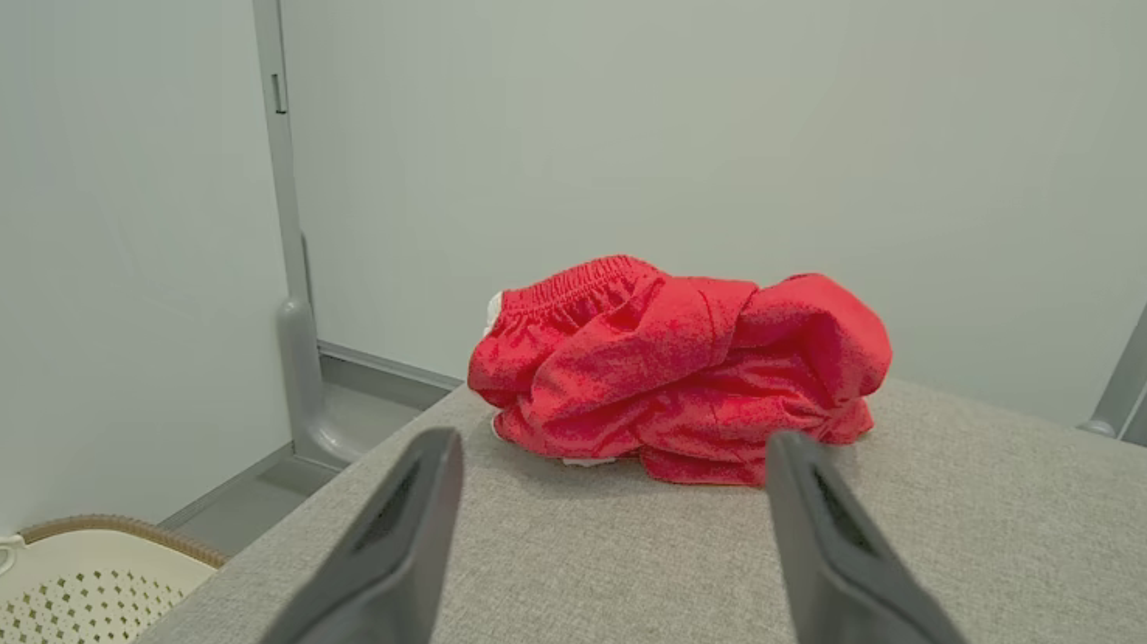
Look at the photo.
the red garment length: 0.19 meters
width of the red garment in scene: 0.10 meters
